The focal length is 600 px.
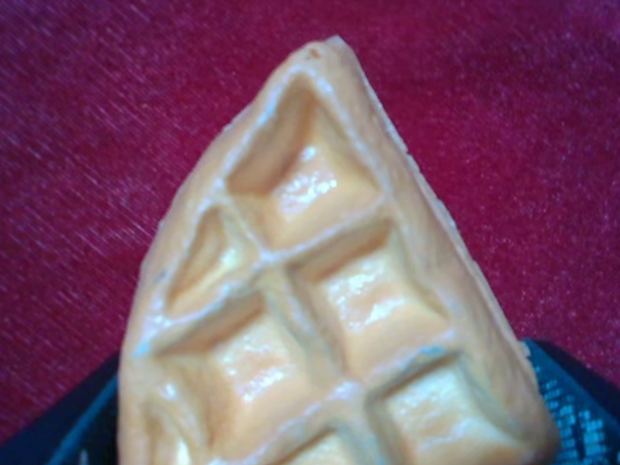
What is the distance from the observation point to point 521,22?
0.134m

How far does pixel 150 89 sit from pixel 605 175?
4.11 inches

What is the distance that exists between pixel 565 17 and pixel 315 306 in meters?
0.094

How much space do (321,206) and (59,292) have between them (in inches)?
3.11

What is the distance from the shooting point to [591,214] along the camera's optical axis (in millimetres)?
138

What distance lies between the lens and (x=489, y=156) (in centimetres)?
13.6

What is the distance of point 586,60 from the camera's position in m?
0.135

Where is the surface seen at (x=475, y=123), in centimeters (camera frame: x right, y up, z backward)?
(3.7, 2.5, -13.6)

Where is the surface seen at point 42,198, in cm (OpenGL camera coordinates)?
(-6.1, 0.8, -13.6)

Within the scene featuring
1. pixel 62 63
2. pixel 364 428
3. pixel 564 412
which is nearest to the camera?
pixel 364 428

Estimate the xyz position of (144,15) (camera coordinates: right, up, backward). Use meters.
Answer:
(-0.037, 0.048, -0.133)

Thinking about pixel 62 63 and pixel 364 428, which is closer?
pixel 364 428

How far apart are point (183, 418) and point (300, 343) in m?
0.019

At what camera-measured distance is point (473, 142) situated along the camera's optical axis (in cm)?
13.6

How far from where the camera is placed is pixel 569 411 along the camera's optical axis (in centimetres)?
10.6

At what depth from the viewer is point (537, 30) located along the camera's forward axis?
13.4 cm

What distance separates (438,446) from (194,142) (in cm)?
8.5

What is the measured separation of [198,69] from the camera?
134 mm

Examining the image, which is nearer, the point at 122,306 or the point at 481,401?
the point at 481,401

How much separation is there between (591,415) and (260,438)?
0.182 ft

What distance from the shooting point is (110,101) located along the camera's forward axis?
13.5cm

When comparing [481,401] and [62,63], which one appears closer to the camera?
[481,401]

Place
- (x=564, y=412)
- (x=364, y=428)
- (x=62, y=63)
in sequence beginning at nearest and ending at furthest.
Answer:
(x=364, y=428) → (x=564, y=412) → (x=62, y=63)
